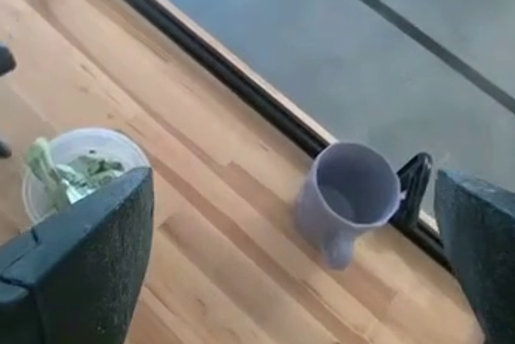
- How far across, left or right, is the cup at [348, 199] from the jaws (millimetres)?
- That's 85 millimetres right.
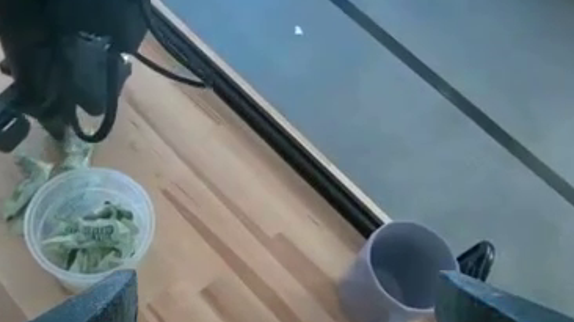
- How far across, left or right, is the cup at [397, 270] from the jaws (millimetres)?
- That's 138 millimetres right.
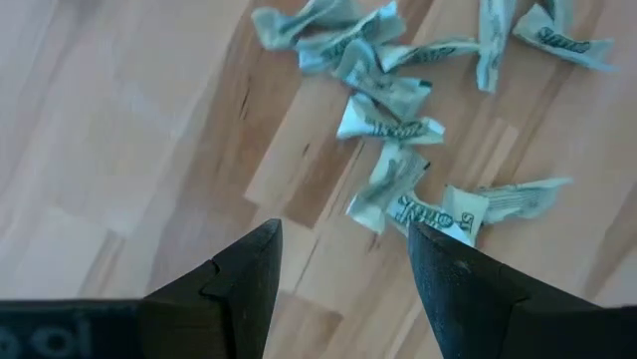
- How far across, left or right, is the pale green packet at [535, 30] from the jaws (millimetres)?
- That's 117 millimetres right.
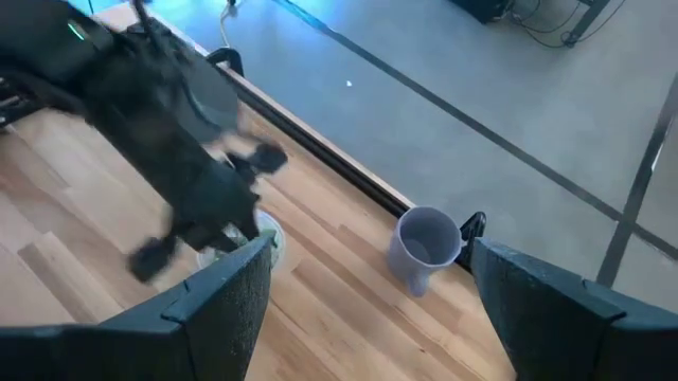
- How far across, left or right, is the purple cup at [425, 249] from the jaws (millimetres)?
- That's 107 millimetres right.
